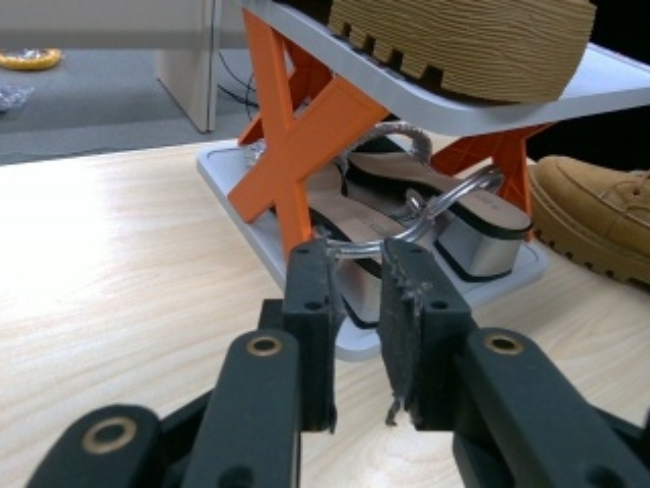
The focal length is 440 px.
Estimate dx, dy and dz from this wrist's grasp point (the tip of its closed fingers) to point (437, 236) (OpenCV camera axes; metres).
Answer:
(0.086, -0.013, 0.258)

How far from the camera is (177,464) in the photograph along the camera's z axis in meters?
0.062

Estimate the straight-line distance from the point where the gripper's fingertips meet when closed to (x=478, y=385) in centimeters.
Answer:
5.1

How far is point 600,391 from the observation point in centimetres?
30.6

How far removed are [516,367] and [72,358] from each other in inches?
9.87

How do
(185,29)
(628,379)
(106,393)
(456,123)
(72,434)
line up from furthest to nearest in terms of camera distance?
(185,29) → (628,379) → (106,393) → (456,123) → (72,434)

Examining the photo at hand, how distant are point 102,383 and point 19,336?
5.9 centimetres

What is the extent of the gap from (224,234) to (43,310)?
0.438 ft

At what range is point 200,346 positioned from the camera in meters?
0.267

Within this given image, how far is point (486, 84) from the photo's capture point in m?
0.172

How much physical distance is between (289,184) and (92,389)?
0.160m

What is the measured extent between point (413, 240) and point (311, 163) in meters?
0.073

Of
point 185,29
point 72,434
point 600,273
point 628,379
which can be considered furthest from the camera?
point 185,29

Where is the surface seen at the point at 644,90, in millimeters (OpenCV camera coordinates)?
(190, -91, 261)

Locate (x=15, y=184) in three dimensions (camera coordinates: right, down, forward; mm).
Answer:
(-246, -48, 345)

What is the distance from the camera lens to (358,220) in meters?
0.305

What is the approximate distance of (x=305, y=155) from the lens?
252 millimetres

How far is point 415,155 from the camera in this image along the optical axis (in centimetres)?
45.8

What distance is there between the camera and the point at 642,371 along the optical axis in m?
0.330

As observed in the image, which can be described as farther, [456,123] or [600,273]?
[600,273]

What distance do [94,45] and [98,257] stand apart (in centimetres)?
131.7

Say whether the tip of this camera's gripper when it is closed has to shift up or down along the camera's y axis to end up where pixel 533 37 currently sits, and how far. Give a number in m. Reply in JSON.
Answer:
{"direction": "up", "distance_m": 0.085}

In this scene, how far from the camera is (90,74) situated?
1889 mm

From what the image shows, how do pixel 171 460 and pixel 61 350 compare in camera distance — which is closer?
pixel 171 460

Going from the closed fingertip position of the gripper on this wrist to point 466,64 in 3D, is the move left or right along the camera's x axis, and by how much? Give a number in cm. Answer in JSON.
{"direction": "right", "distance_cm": 4.6}

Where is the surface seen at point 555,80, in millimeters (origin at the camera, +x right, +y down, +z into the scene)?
(94, -67, 180)
